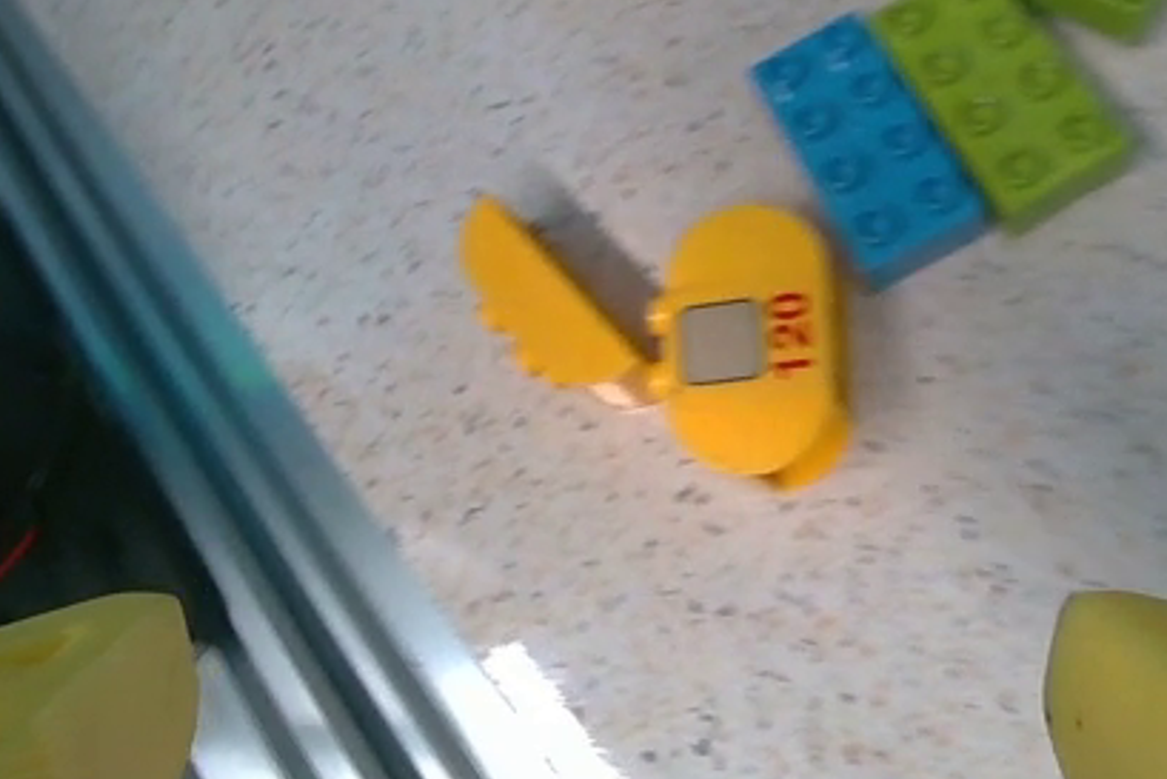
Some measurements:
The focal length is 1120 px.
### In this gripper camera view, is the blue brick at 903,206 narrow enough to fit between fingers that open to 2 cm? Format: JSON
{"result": false}

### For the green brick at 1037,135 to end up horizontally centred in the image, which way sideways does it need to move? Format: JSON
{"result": "left"}

